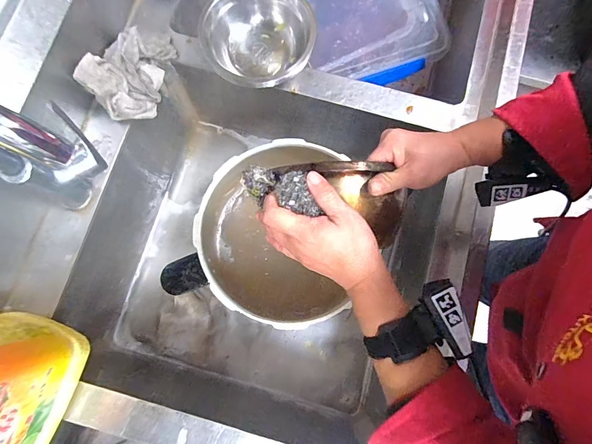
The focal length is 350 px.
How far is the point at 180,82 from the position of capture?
656 millimetres

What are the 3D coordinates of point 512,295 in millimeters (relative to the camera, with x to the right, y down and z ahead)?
(279, 95, 452)

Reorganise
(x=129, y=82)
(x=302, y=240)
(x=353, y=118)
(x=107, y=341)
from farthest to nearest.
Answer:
1. (x=107, y=341)
2. (x=353, y=118)
3. (x=129, y=82)
4. (x=302, y=240)

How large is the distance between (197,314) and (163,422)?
0.246m

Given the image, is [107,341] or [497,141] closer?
[497,141]

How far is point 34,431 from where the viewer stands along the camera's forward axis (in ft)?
1.397

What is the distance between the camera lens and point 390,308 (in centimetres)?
32.4

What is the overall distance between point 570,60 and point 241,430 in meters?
1.689

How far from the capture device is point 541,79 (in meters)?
1.281

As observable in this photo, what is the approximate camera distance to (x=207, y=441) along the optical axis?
1.563ft

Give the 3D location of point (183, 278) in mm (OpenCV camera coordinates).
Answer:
(-191, 96, 592)

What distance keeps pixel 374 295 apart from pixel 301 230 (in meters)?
0.093

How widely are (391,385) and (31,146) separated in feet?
1.097

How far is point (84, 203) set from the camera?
1.783 ft

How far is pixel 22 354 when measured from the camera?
0.376m

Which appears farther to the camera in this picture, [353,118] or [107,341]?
[107,341]

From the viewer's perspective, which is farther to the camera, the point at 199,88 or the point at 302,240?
the point at 199,88

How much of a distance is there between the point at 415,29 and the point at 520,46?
0.793ft

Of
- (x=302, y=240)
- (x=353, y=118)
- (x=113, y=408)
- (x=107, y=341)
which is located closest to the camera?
(x=302, y=240)

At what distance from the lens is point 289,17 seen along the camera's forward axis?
55.4 cm

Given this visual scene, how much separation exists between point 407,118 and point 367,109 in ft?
0.220

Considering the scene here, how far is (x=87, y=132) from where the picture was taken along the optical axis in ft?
1.788

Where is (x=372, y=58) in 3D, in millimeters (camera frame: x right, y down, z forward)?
(163, -349, 749)
